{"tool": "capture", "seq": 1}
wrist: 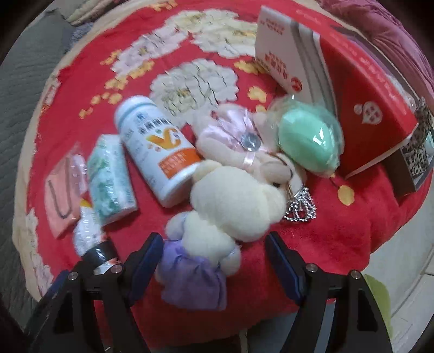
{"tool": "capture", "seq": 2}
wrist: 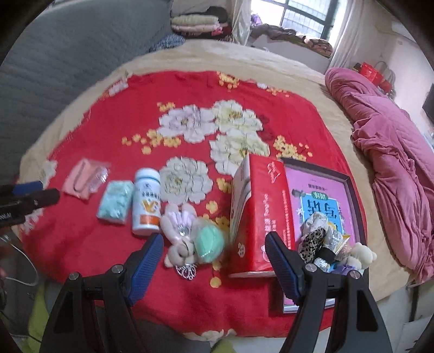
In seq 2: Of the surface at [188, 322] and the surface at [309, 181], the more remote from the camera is the surface at [309, 181].
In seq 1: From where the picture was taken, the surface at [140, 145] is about 0.117 m away.
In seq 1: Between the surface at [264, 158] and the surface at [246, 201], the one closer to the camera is the surface at [246, 201].
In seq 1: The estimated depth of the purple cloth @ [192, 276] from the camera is 0.088 m.
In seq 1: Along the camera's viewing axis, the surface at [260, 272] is 0.105 m out.
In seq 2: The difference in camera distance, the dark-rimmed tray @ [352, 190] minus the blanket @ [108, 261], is 0.112 m.
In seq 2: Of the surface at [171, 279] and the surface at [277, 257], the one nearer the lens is the surface at [277, 257].
